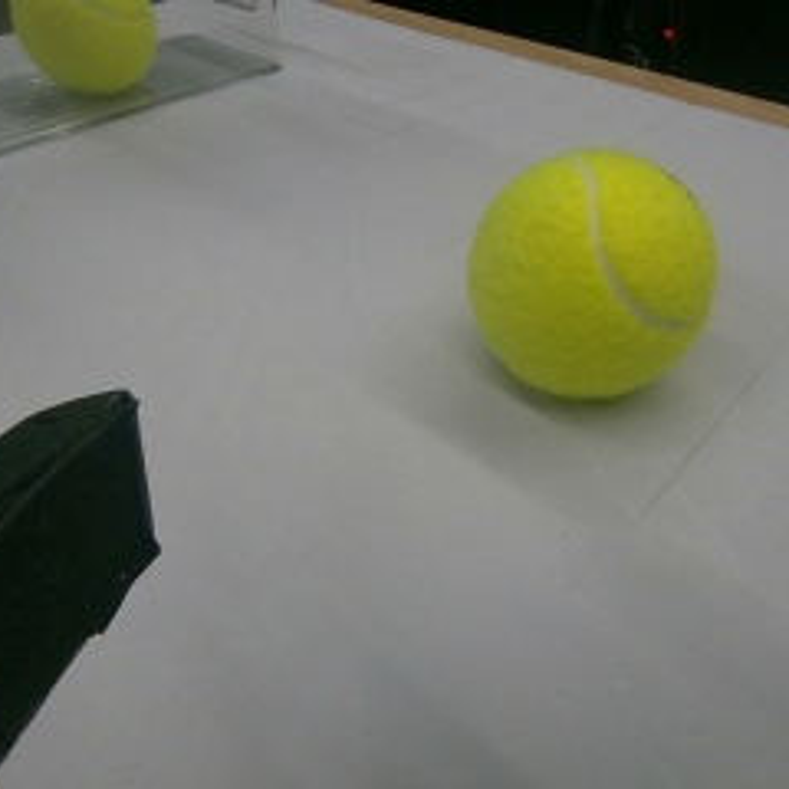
**Question:** If the camera swivels sideways, in which direction, right or left, is the tennis ball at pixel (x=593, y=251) lost before it is ever centred? Return JSON.
**Answer:** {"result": "left"}

**Question:** If the robot turns its camera a little to the left, does the tennis ball move toward the middle of the view? Return JSON.
**Answer:** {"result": "no"}

